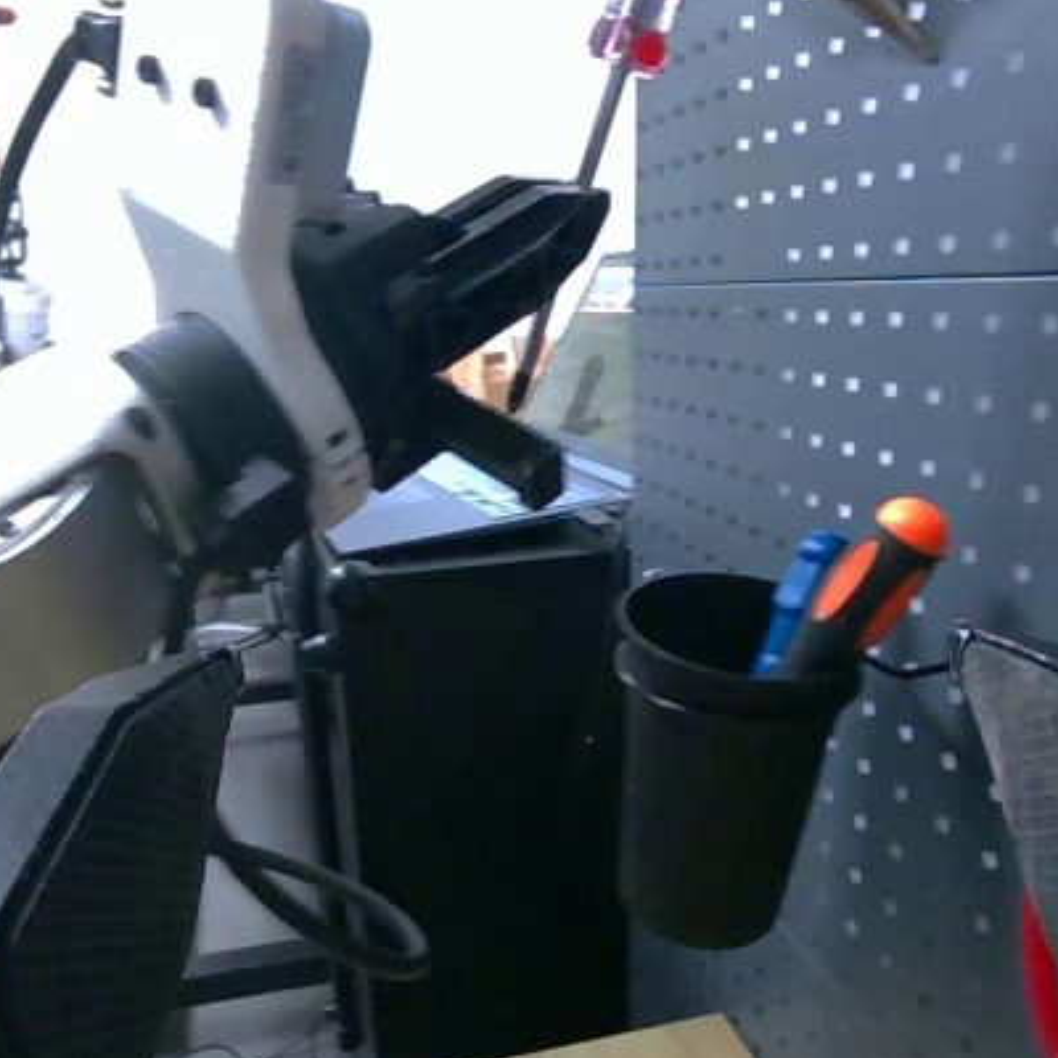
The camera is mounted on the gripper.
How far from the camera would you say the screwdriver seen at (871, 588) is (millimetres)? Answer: 346 mm
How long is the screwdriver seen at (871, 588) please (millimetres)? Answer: 69 mm
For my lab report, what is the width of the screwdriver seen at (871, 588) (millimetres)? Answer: 28 mm
